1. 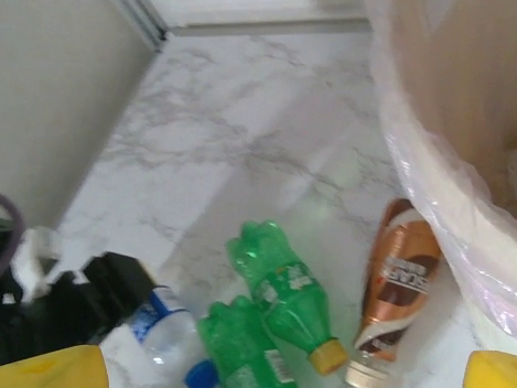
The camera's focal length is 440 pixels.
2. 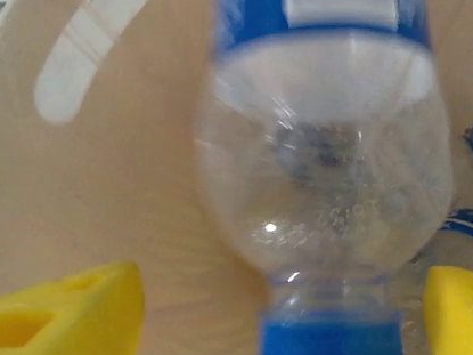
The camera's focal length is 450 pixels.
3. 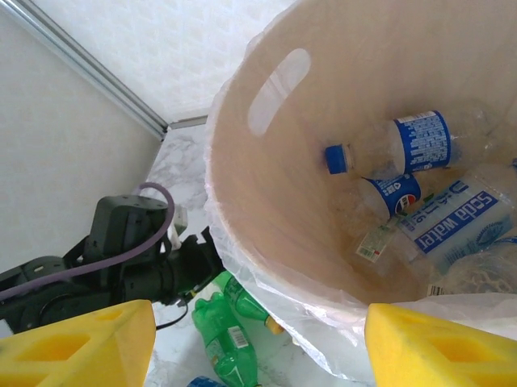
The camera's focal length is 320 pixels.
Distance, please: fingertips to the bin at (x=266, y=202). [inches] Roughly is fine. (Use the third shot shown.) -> 7 inches
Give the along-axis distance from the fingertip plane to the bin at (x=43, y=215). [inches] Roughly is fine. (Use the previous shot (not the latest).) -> 3 inches
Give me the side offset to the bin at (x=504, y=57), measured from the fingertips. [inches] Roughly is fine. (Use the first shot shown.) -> 5 inches right
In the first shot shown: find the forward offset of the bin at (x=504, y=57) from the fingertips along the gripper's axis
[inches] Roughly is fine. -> 8 inches
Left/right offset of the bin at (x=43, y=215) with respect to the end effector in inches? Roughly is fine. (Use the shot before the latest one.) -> 4 inches left
